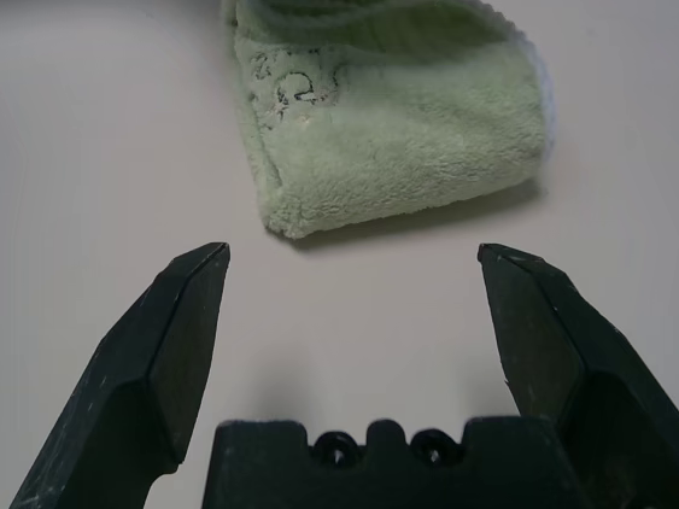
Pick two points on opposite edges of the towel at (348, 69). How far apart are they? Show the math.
Actual span ≈ 13.8 cm
Edges: (237, 95), (518, 31)
Span in pixels = √((518 - 237)² + (95 - 31)²) = 288 px
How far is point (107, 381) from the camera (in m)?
0.07
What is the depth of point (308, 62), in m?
0.22
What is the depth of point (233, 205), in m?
0.23
